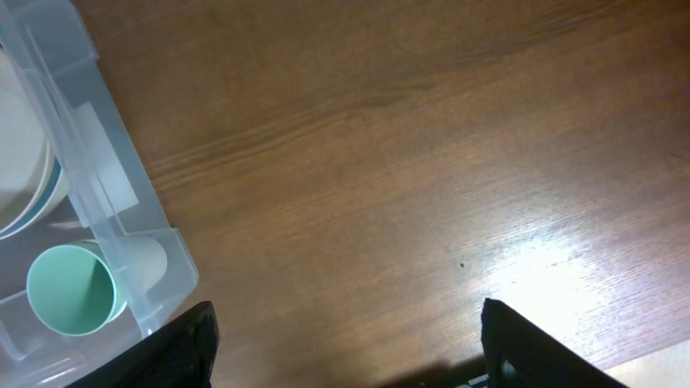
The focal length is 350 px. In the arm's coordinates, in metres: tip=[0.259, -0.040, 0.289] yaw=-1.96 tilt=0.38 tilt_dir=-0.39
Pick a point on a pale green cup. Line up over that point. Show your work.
Pale green cup: pixel (78, 302)
Going straight down, the gripper lands at: (342, 211)
Gap right in the picture ≈ -0.231 m
Gap up in the picture ≈ -0.072 m
Picture right, in the arm's axes = (cos(yaw), sin(yaw)) = (cos(-1.96), sin(-1.96)) = (-0.379, -0.925)
Picture up, in the arm's axes = (-sin(yaw), cos(yaw)) = (0.925, -0.379)
Move = gap right · picture right + gap up · picture up = -0.231 · (-0.379, -0.925) + (-0.072) · (0.925, -0.379) = (0.021, 0.241) m
New position = tip + move = (0.259, -0.040) + (0.021, 0.241) = (0.280, 0.201) m
Distance to move = √(0.021² + 0.241²) = 0.242 m
Lined up before the move (within 0.02 m)? 0.242 ≥ 0.02, so no
